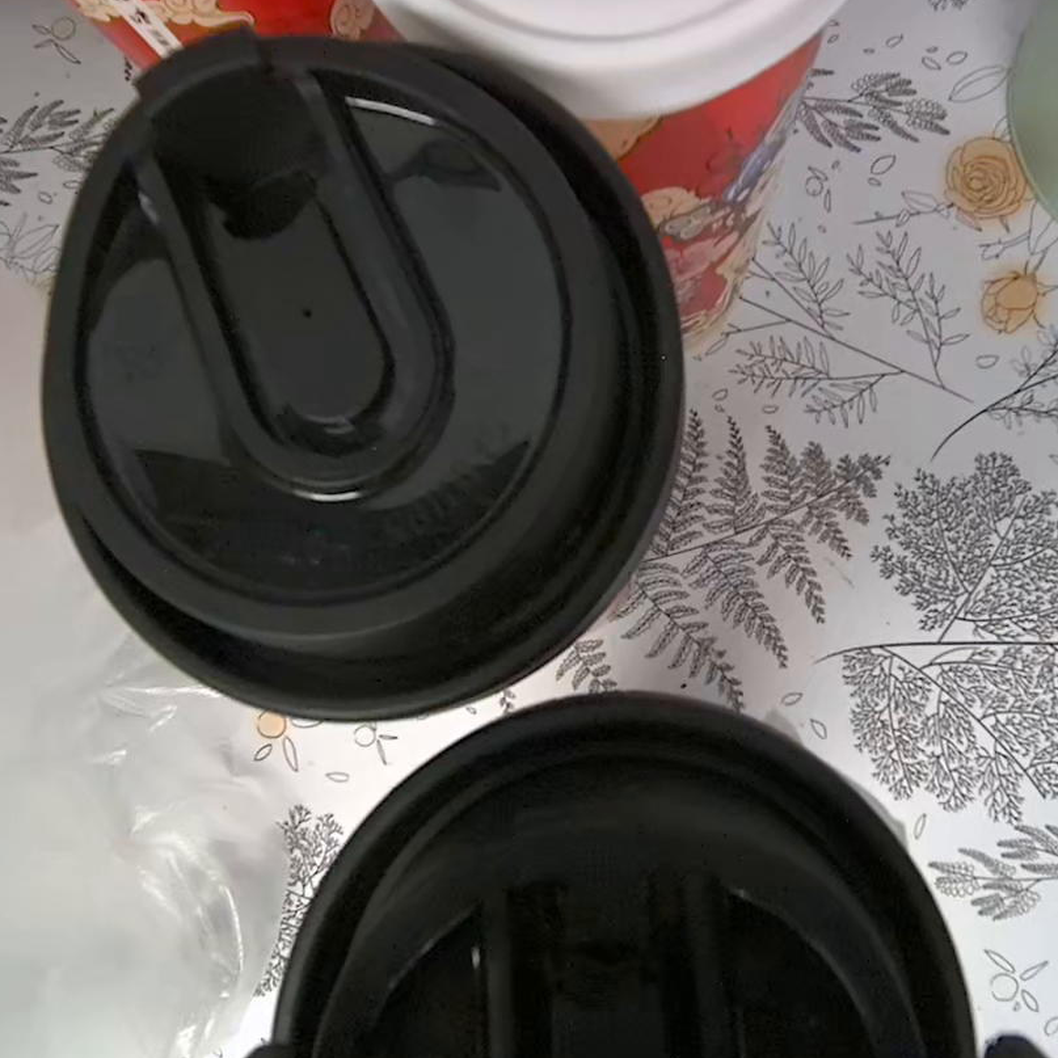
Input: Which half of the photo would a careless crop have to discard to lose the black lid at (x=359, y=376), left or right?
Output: left
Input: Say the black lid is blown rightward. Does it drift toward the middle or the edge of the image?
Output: the middle
